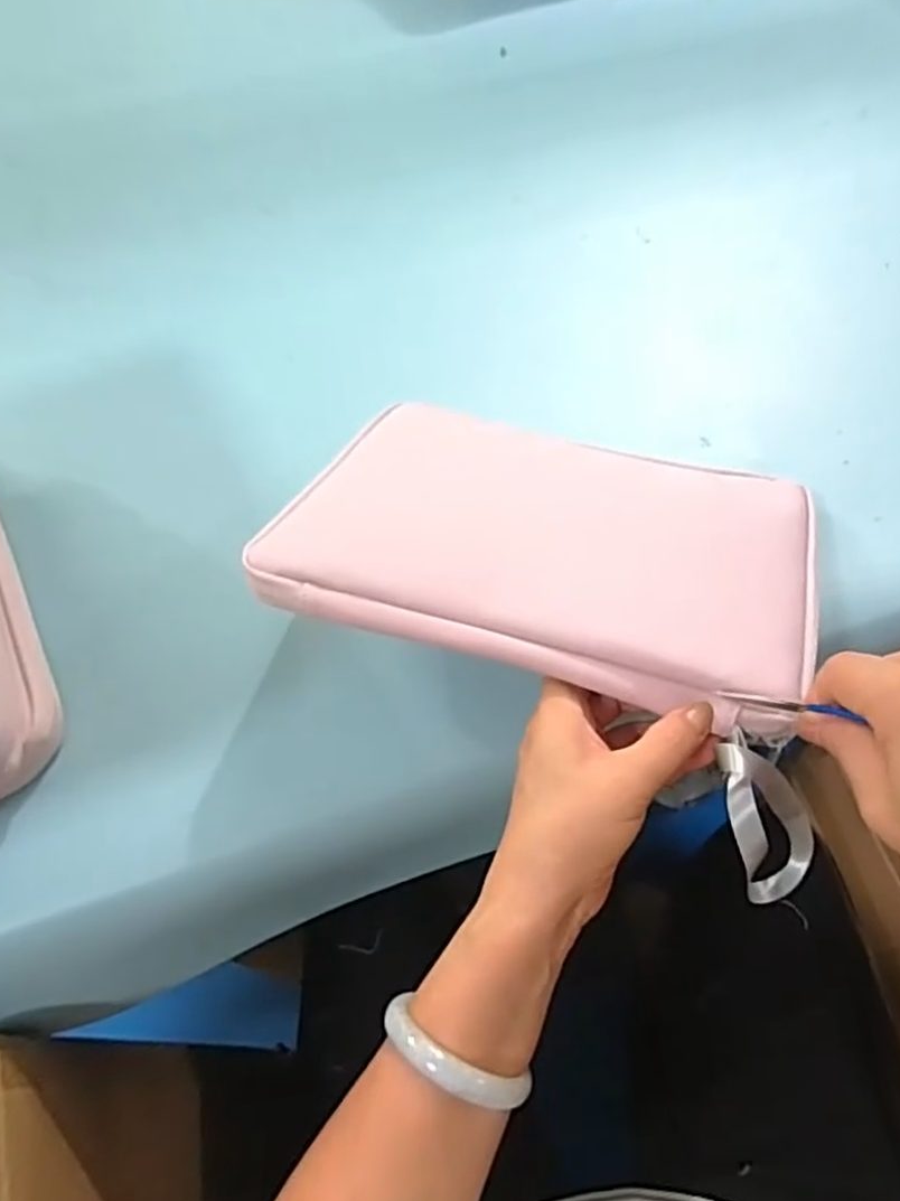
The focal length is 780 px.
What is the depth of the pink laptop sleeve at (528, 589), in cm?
42.5
